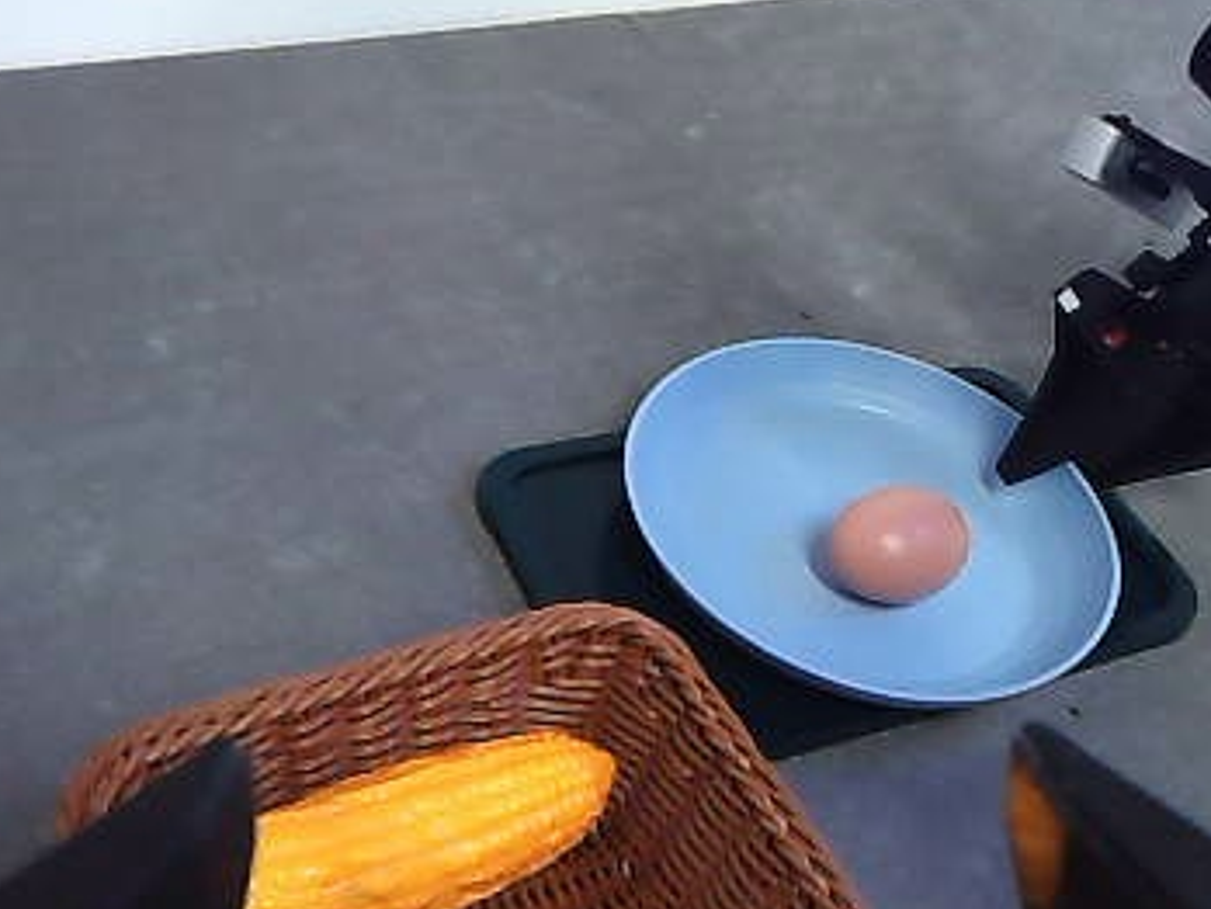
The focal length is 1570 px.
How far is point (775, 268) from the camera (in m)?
0.789
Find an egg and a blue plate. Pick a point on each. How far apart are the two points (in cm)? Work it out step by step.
Egg: pixel (900, 542), depth: about 61.1 cm
Blue plate: pixel (754, 438), depth: about 68.2 cm
Difference across the image: about 6.5 cm
Depth difference = 68.2 - 61.1 = 7.1 cm
Straight-line distance = sqrt(difference across the image^2 + depth difference^2) = sqrt(6.5^2 + 7.1^2) = 9.6 cm
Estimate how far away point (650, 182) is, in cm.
82.9
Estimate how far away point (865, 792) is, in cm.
55.3
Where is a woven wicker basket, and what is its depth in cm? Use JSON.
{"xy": [699, 889], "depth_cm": 48.3}
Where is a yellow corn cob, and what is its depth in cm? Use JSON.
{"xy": [407, 844], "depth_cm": 44.5}
